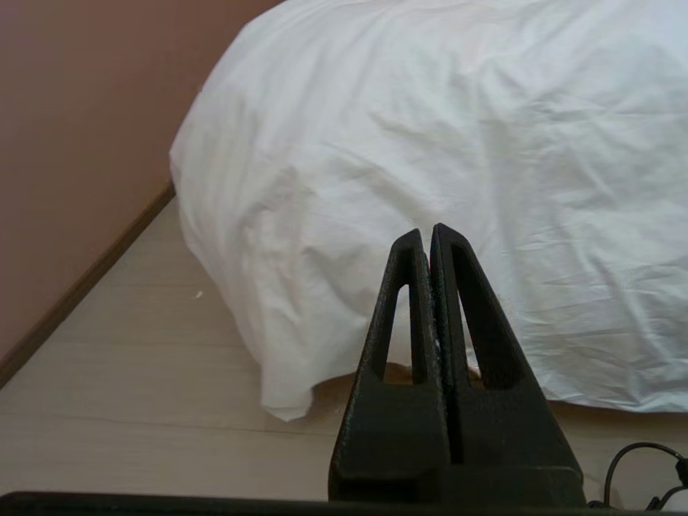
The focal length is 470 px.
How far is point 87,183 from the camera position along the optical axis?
4.347 feet

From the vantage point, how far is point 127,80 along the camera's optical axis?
4.889 feet

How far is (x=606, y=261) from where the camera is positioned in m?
0.487

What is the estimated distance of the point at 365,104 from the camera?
50.9 centimetres

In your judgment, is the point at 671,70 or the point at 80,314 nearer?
the point at 671,70

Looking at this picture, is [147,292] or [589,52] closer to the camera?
[589,52]

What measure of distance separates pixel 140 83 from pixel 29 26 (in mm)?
381

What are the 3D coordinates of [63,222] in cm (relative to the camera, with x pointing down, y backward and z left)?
(-9.0, -124.6, 70.6)

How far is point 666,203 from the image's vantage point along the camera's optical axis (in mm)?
460

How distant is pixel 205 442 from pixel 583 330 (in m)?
0.678

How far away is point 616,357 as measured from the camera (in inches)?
20.76

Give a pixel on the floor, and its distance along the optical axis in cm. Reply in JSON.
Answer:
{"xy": [105, 401], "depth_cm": 98.0}

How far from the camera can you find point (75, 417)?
962 millimetres

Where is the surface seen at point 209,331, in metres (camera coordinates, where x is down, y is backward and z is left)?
(0.167, -1.092, 0.302)

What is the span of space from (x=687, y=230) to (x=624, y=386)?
21.4 cm

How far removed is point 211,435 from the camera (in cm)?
87.1

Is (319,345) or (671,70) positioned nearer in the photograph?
(671,70)

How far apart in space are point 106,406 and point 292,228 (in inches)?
26.94
